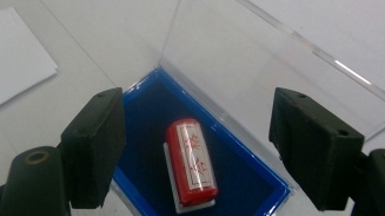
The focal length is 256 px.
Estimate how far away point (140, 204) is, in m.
0.162
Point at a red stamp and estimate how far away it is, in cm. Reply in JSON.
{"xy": [192, 161], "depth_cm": 15.3}
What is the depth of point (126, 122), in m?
0.189
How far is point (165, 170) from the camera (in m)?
0.173
